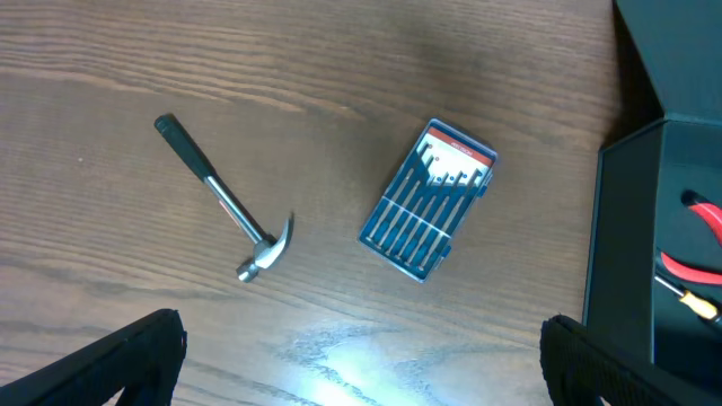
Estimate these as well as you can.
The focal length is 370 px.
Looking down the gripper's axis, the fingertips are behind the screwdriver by 0.152 meters.
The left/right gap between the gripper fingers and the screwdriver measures 0.270 meters to the right.
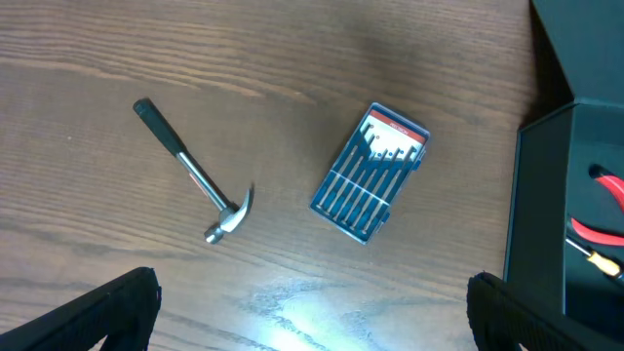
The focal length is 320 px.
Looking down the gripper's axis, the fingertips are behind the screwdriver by 0.152 meters.
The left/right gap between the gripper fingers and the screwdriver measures 0.270 meters to the right.
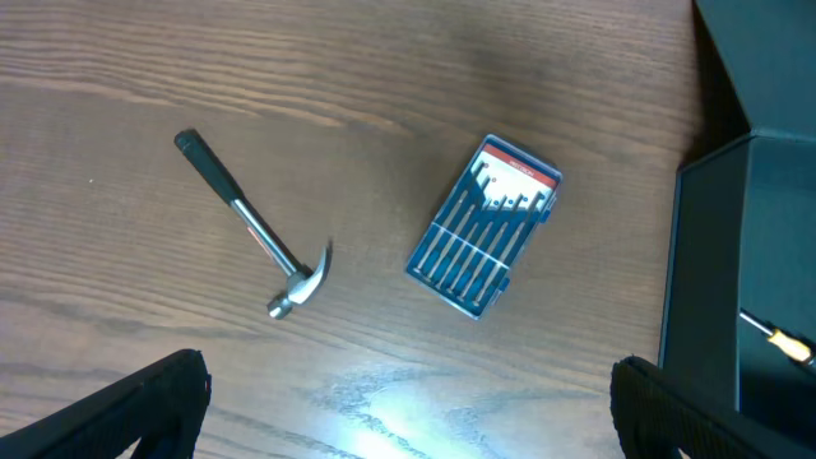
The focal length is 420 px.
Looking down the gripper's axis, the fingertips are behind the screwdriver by 0.154 meters.
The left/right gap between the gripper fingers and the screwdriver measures 0.270 meters to the right.
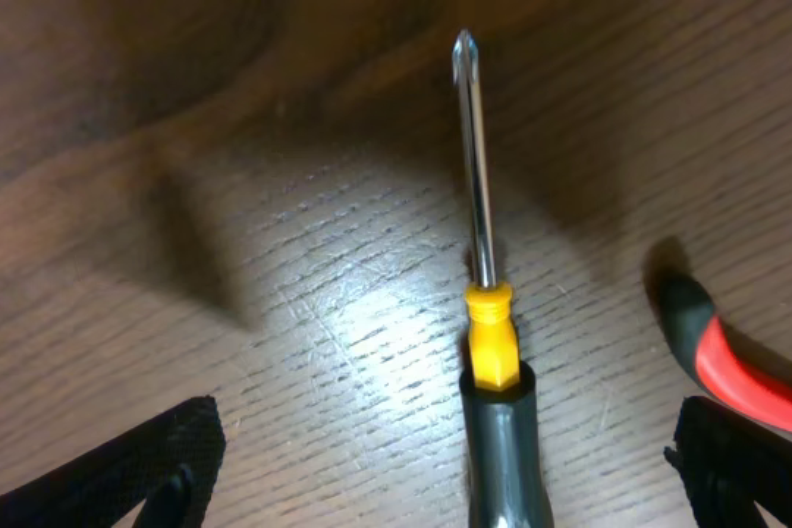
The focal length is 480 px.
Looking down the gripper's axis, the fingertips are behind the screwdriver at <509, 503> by 0.009 meters.
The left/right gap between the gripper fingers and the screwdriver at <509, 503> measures 0.016 meters to the right.
